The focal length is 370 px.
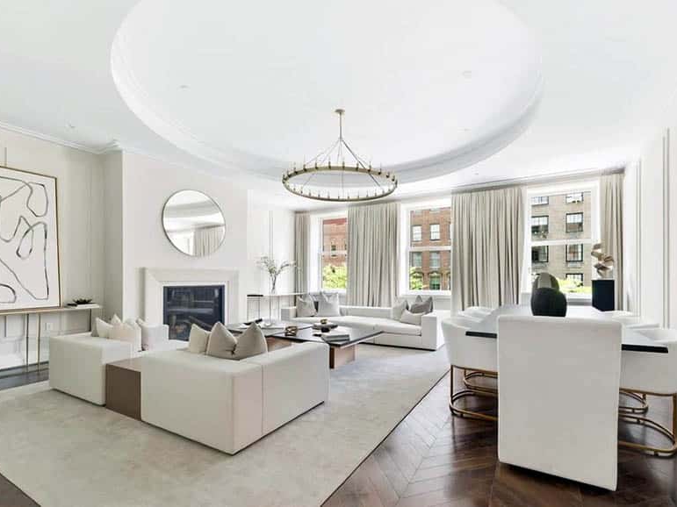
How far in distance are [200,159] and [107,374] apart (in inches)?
125

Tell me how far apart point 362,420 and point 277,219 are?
6.25 meters

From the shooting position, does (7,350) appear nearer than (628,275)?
Yes

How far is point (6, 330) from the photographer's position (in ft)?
14.0

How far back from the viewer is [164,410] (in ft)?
8.72

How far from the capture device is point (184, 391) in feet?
8.31

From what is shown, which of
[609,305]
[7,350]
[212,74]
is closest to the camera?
[212,74]

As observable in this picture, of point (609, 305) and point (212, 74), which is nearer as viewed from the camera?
point (212, 74)

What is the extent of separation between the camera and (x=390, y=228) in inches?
303

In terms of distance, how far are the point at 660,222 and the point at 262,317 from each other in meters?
6.65

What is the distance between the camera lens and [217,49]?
303cm

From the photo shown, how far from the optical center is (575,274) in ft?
20.4

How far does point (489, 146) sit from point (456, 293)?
280 centimetres

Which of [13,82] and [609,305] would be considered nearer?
[13,82]

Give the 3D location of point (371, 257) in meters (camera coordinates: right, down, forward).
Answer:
(0.70, 0.08, 7.85)

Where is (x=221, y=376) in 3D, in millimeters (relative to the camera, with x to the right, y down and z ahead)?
(-732, 774, 2353)

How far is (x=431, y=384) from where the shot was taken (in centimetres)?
381

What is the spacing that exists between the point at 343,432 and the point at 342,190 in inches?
196

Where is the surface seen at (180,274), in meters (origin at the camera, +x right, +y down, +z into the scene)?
(-2.33, 0.32, 5.53)

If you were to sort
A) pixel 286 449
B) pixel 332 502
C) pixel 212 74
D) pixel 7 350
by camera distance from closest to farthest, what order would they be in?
pixel 332 502 → pixel 286 449 → pixel 212 74 → pixel 7 350

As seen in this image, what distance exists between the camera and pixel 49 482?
2038 millimetres

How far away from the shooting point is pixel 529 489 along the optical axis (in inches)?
76.9

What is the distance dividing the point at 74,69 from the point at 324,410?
3.47m
